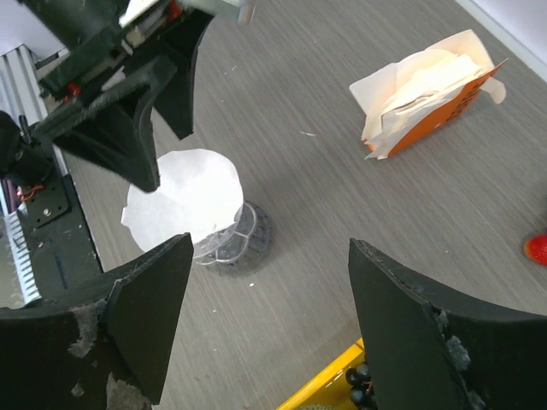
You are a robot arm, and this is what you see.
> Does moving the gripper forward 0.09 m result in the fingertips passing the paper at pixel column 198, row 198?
no
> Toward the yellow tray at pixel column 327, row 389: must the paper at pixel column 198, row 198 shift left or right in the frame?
right
